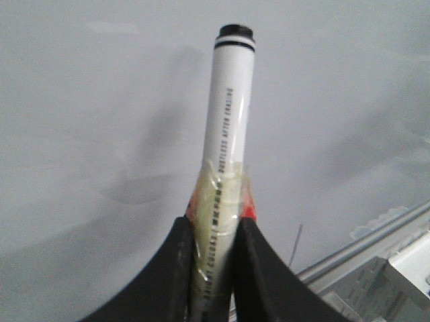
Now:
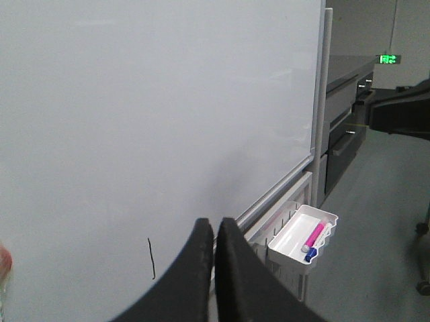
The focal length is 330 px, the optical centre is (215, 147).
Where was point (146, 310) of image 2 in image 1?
on the gripper
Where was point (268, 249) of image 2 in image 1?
[387, 264]
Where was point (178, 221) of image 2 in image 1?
[337, 214]
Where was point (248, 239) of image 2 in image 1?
[380, 251]
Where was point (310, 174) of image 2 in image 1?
out of view
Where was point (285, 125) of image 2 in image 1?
out of view
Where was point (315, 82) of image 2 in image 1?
out of view
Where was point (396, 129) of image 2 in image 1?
out of view
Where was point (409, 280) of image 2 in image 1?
out of view
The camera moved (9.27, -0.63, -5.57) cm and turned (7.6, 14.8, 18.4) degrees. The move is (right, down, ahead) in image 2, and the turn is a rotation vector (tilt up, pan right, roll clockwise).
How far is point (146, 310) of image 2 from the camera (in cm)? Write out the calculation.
Same point in image 1: it moves with the camera, so can't triangulate
Depth: about 6.3 cm
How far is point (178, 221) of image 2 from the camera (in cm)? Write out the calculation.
Same point in image 1: (337, 214)
Lens distortion: small
Corrected for the turn = (337, 214) rotated by (-7.6, -14.8, -18.4) degrees = (271, 227)
Shift in x = 271 - 178 = 93 px
Pixels from centre = 271 - 215 = 56 px
Depth = (focal length * move right - pixels from centre * move ahead) / shift = (330 * 9.27 - 56 * (-5.57)) / 93 = (3059.1 - (-311.92)) / 93 = 3371.02 / 93 = 36.2 cm
